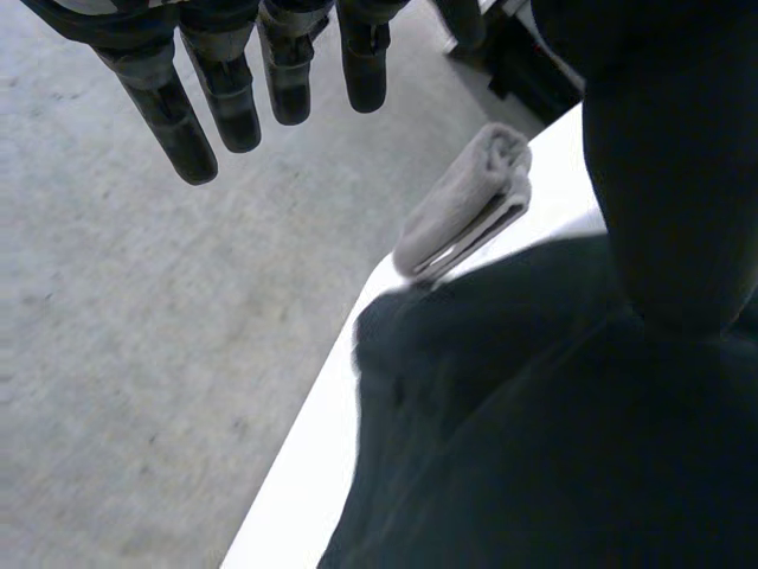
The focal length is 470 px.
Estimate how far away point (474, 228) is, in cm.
59.0
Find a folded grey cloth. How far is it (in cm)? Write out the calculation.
Position in the image: (468, 203)
Edge pixels: (411, 280), (526, 142)
Size in the image = sqrt((526 - 411)**2 + (280 - 142)**2) = 180 px
True size ~ 23.9 cm
Depth = focal length * true size / size in the image = 470 * 23.9 / 180 = 62.4 cm
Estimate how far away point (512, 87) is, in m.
1.70
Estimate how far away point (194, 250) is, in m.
0.77
